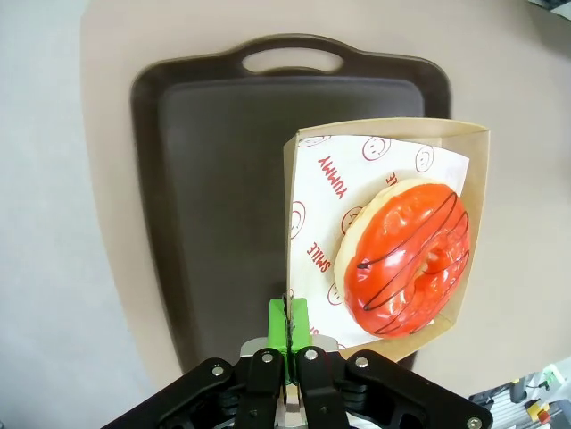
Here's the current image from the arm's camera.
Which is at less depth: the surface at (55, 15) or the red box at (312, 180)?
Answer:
red box at (312, 180)
